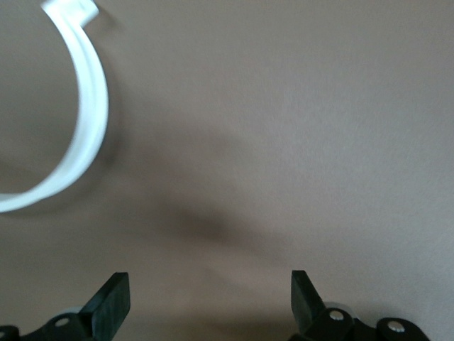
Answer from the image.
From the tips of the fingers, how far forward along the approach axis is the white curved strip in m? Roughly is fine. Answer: 0.02 m
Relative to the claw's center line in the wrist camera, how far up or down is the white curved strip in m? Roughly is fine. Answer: 0.16 m up
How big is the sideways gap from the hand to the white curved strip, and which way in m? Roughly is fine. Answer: 0.09 m to the left
